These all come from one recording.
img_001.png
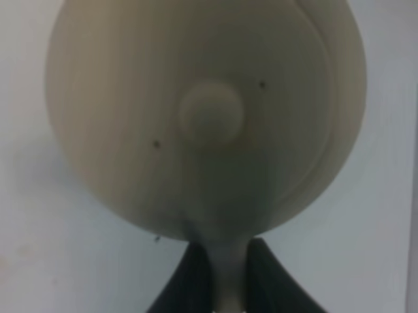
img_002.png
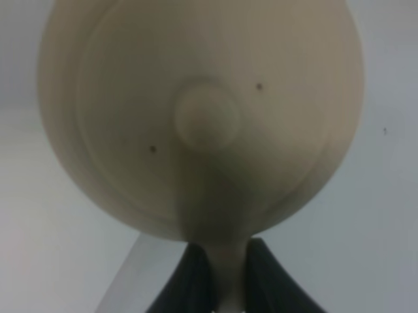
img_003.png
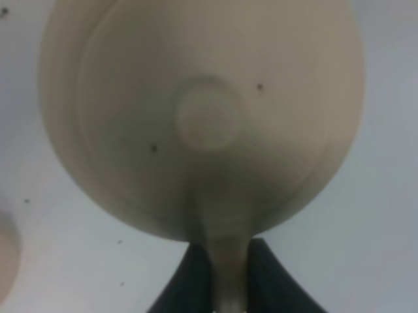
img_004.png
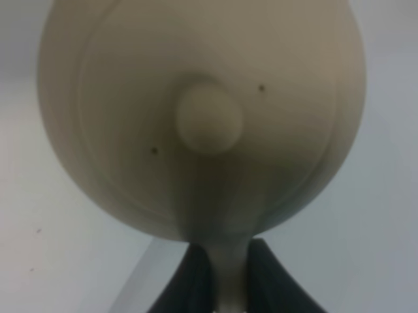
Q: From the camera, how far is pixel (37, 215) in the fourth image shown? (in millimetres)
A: About 275 mm.
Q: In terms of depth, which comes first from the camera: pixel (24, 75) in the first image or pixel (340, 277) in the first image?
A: Pixel (24, 75) in the first image.
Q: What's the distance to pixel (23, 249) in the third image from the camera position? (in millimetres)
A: About 240 mm.
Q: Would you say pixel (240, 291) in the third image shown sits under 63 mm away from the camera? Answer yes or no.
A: No.
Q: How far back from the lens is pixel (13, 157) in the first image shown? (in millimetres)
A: About 164 mm.
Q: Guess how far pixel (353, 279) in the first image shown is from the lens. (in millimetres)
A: About 345 mm.
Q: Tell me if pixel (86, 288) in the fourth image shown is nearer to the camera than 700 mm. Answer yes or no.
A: Yes.
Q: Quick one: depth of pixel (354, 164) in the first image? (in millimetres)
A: About 281 mm.
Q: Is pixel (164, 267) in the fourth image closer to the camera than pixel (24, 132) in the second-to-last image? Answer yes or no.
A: No.
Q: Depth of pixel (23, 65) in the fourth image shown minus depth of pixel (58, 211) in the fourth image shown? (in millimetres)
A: About -124 mm.
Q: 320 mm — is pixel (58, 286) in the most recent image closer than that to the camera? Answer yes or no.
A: No.
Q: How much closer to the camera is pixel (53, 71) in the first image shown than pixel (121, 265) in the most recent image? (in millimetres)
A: 384 mm.
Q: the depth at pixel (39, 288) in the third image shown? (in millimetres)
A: About 272 mm.
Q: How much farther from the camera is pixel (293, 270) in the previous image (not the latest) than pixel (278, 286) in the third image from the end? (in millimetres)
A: 259 mm.
